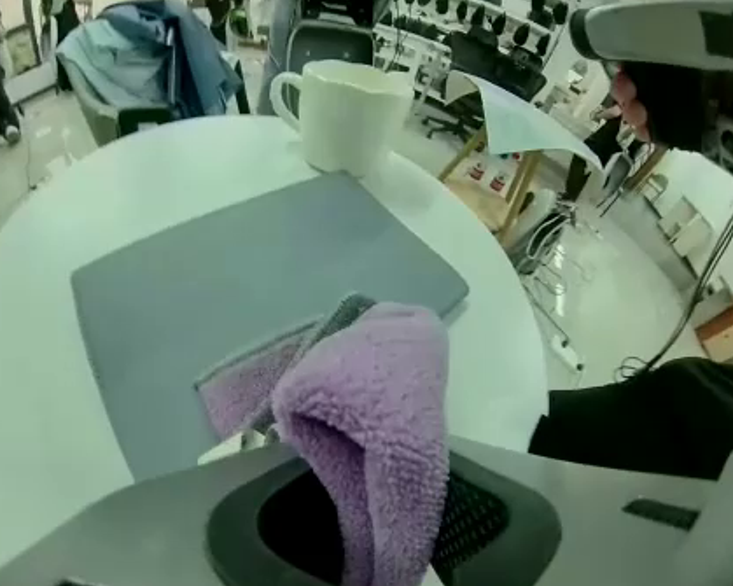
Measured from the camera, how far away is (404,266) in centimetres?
17.7

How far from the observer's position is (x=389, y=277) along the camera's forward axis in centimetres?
16.9

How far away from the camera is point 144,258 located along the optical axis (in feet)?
0.434

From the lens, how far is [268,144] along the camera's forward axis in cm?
25.3

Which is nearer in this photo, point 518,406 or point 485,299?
point 518,406

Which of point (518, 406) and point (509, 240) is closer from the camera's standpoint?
point (518, 406)

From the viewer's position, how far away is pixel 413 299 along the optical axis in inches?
6.44

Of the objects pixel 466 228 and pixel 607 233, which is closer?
pixel 466 228

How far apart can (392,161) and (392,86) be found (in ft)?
0.272

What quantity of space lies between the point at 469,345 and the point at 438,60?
3309 mm

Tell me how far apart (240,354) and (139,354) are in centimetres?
5.3

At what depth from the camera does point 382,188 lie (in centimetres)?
25.1

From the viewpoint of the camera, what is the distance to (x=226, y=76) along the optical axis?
59.4cm

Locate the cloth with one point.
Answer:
(375,397)

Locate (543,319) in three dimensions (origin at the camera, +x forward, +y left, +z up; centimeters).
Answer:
(121.0, -91.5, -13.2)

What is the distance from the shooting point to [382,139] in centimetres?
21.4

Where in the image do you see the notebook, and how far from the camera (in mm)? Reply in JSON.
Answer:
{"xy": [244, 293], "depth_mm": 139}

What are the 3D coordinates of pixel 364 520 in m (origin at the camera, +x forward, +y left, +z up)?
(0.061, 0.001, -0.065)

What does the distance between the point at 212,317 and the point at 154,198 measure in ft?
0.466
